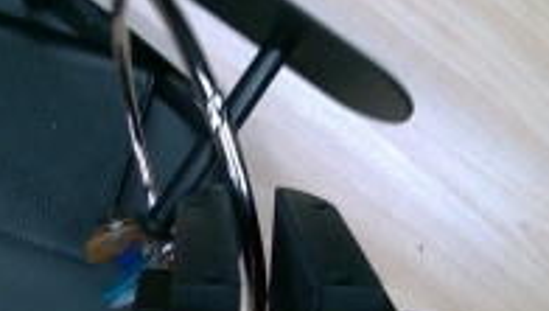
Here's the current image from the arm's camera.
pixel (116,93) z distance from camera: 26.8cm
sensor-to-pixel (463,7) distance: 32.0cm
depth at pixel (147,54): 27.5cm
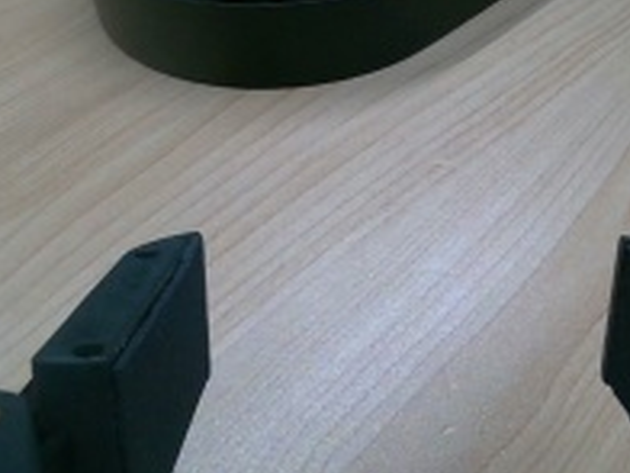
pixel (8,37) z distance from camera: 26.7cm
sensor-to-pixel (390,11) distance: 22.7cm
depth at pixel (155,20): 22.9cm
